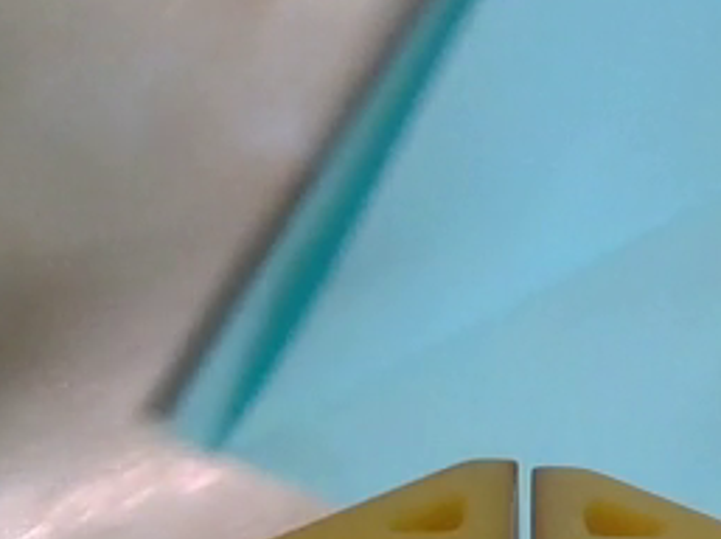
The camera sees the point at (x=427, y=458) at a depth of 0.140 metres.
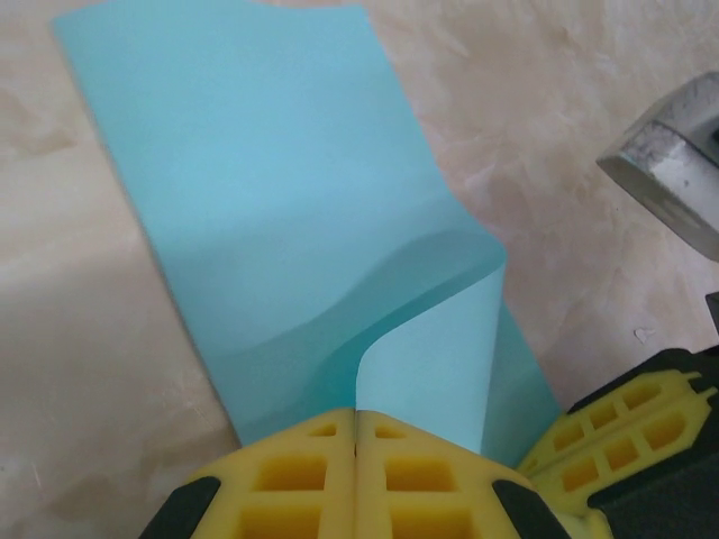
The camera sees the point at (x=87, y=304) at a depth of 0.095 metres.
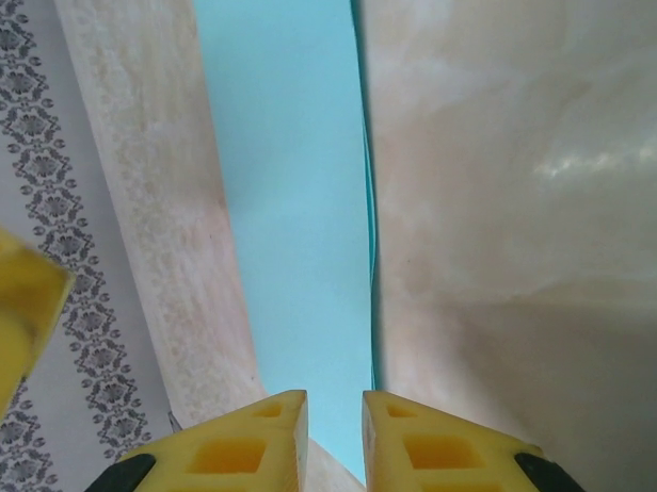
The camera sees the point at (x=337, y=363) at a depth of 0.145 metres.
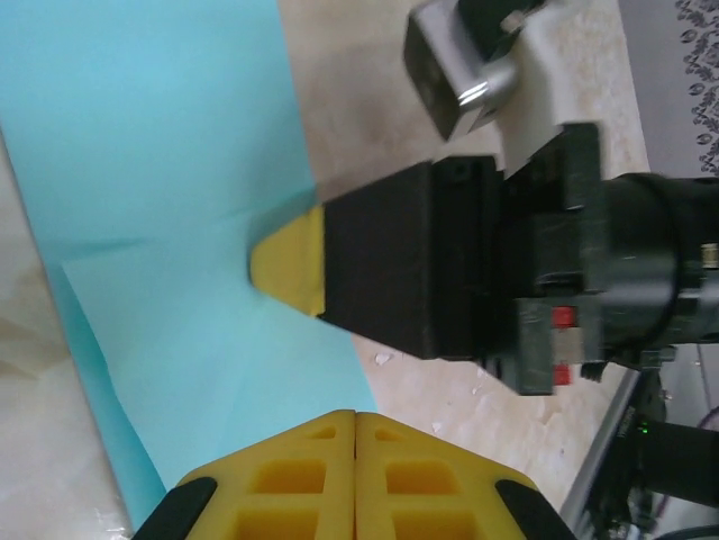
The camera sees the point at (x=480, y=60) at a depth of 0.144 metres.
